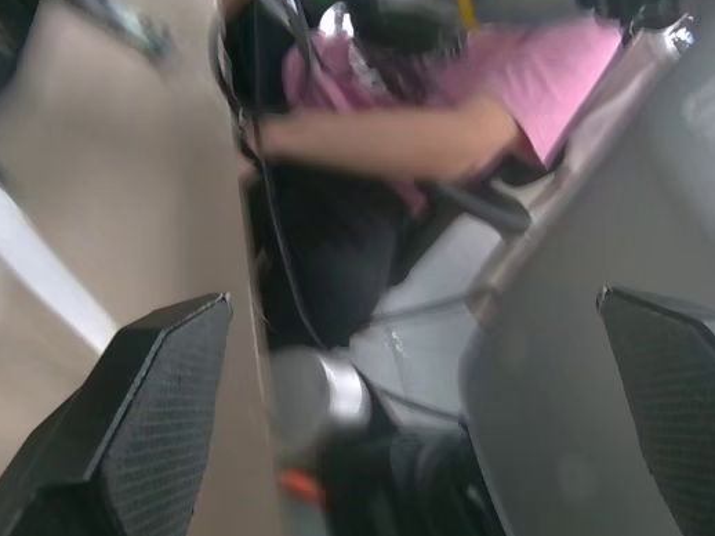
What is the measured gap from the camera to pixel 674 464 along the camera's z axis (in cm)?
7.9

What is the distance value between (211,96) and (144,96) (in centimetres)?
5.4

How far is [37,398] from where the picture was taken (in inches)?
7.52

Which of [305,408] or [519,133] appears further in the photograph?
[519,133]

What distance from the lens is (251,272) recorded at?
0.297 meters

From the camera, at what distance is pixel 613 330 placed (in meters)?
0.094

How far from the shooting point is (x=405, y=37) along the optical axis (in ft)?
1.171

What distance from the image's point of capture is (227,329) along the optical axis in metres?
0.101

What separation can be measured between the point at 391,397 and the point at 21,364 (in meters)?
0.298

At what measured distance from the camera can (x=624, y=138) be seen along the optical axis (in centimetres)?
24.9

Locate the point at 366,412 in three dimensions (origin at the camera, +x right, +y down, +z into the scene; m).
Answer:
(0.007, 0.111, 0.421)

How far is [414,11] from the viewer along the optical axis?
1.100 ft

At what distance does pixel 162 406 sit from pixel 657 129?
0.788ft

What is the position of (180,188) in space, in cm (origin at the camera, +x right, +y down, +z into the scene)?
(-9.8, -4.4, 30.8)

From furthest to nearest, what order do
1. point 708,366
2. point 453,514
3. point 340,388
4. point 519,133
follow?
point 519,133, point 340,388, point 453,514, point 708,366

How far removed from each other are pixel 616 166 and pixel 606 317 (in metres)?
0.179

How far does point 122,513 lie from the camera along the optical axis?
0.060 m

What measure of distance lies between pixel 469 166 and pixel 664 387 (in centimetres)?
77.8

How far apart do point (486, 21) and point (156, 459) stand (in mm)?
329

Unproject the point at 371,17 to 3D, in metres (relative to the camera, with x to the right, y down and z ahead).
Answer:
(0.009, -0.157, 0.349)

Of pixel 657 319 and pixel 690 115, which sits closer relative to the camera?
pixel 657 319

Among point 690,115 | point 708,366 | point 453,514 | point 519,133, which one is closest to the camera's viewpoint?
point 708,366

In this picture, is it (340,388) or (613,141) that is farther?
(340,388)
